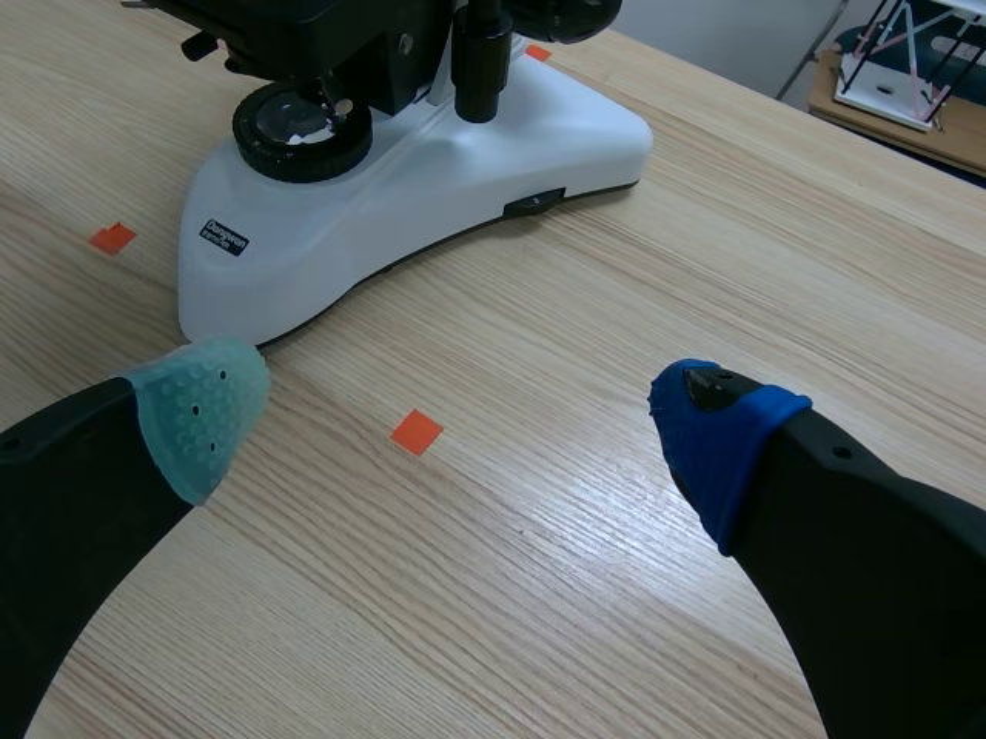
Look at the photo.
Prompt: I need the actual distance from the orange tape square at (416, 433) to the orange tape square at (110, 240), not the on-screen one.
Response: I'd say 0.214 metres.

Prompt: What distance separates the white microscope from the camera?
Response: Depth: 0.300 metres.

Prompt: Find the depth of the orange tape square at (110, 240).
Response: Close to 0.342 metres.

